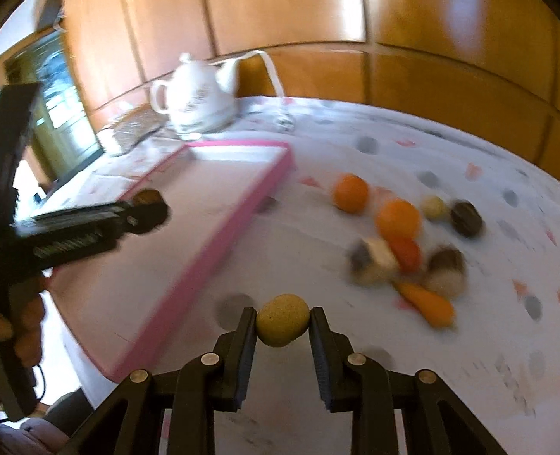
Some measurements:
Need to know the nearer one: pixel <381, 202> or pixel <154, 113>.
Pixel <381, 202>
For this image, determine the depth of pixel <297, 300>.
4.4 inches
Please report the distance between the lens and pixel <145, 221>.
6.0 inches
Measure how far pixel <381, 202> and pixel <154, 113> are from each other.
26.7 inches
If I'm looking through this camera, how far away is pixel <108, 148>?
21.5 inches
